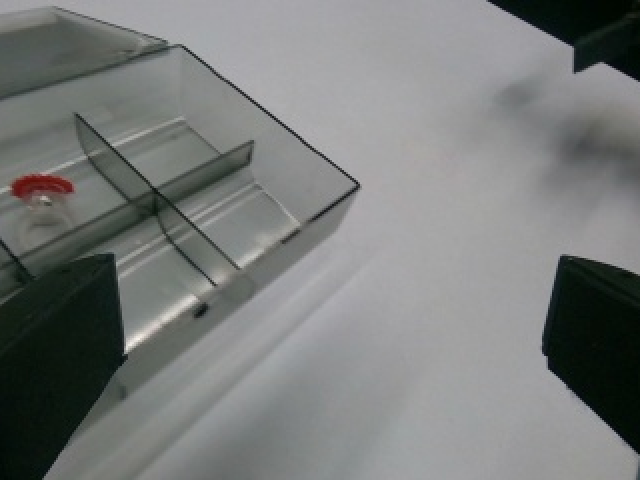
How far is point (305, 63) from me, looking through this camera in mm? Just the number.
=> 329
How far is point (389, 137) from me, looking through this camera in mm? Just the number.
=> 301
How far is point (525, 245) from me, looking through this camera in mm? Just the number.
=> 270
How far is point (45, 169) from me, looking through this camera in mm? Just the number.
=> 198
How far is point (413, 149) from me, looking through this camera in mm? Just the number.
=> 300
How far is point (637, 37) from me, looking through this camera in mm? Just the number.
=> 316
